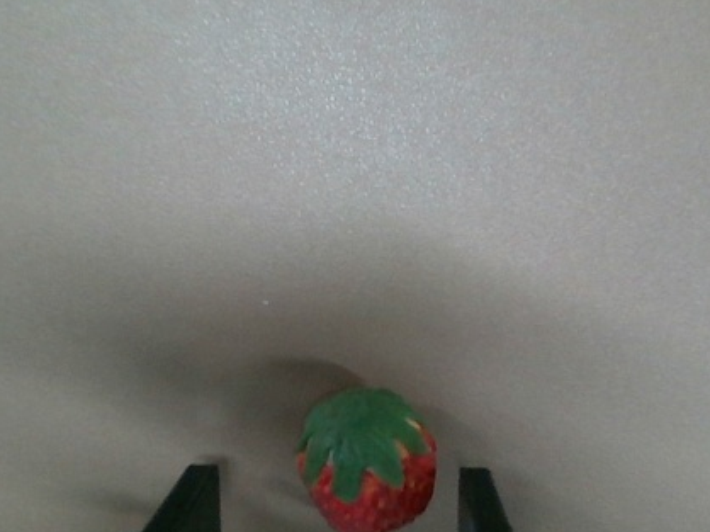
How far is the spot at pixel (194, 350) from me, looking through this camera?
around 16.1 cm
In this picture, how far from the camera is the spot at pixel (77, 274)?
around 15.9 cm
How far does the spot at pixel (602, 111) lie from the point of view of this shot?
around 15.6 cm
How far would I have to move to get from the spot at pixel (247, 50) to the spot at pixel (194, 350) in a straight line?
around 7.3 cm
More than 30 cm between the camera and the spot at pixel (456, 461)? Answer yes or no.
no
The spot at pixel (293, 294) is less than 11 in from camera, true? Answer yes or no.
yes
